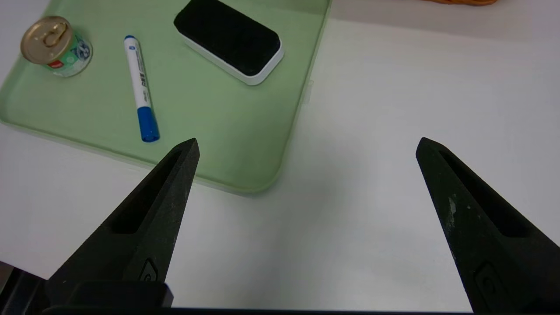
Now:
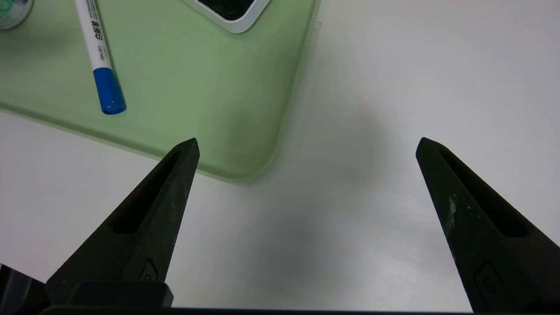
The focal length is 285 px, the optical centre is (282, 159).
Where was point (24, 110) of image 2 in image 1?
[72, 138]
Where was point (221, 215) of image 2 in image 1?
[233, 222]
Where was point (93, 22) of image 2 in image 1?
[141, 74]
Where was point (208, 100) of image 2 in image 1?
[227, 133]
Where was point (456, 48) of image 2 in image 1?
[408, 100]
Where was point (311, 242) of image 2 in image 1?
[306, 242]
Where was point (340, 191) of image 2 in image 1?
[328, 201]
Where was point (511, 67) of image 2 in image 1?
[445, 114]
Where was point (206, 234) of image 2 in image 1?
[220, 238]
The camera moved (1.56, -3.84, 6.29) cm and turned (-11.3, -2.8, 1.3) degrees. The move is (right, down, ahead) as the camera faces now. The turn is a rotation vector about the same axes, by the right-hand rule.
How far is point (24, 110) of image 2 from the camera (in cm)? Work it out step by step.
Match in image 1: (72, 138)
Lens distortion: small
Without the rotation = (72, 138) rotated by (11.3, 2.8, -1.3) degrees = (85, 86)
Parallax in x = 85 - 24 = 61 px
Pixels from centre = 85 - 282 = -197 px
Depth = (focal length · move right - pixels from centre · move ahead) / parallax = (285 · 1.56 - (-197) · 6.29) / 61 = (444.6 - (-1239.13)) / 61 = 1683.73 / 61 = 27.6 cm
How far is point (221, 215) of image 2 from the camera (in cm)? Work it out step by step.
Match in image 1: (233, 222)
Lens distortion: small
Without the rotation = (233, 222) rotated by (11.3, 2.8, -1.3) degrees = (249, 165)
Parallax in y = 165 - 215 = -50 px
Pixels from centre = 165 - 159 = 6 px
Depth = (focal length · move down - pixels from centre · move ahead) / parallax = (285 · (-3.84) - 6 · 6.29) / (-50) = (-1094.4 - 37.74) / (-50) = -1132.14 / (-50) = 22.6 cm
